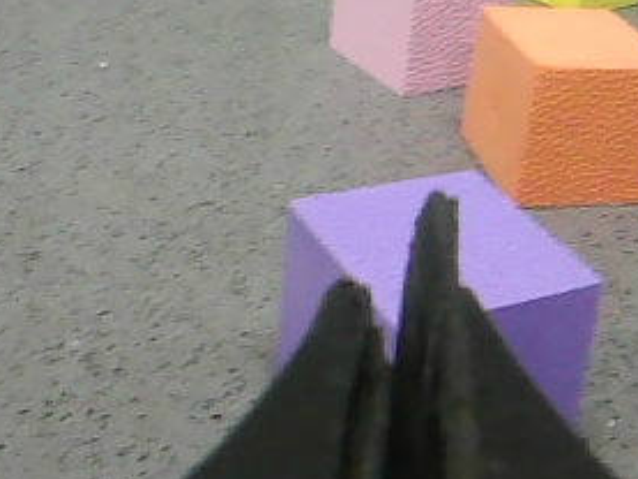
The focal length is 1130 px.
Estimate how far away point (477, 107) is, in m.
0.459
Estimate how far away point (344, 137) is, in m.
0.465
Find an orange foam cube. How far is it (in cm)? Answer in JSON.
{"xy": [572, 90], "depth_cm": 41.0}
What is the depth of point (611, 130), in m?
0.424
